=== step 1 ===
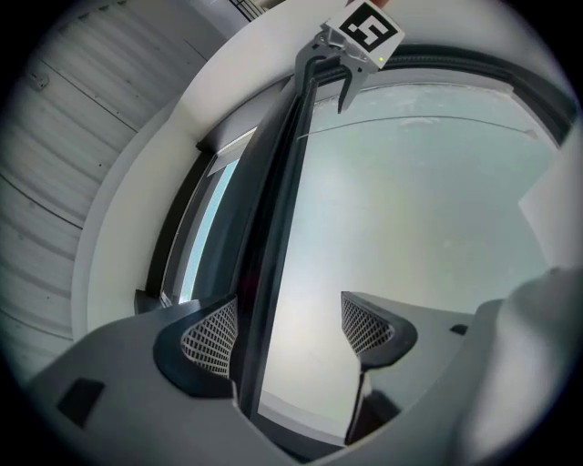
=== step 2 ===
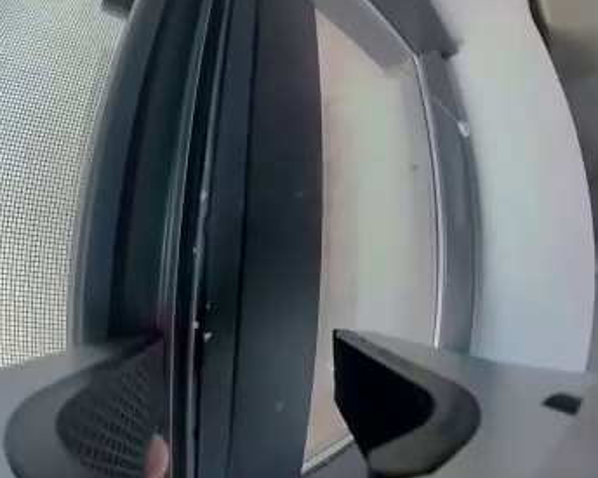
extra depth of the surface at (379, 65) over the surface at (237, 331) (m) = 0.43
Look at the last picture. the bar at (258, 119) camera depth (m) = 0.13
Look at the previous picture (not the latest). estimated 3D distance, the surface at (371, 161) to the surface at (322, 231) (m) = 0.15
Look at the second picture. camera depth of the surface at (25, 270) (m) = 0.10
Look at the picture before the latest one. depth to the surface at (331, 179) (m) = 0.22
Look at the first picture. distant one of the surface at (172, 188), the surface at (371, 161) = surface at (172, 188)
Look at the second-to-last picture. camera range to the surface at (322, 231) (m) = 0.20
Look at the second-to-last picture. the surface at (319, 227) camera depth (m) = 0.20
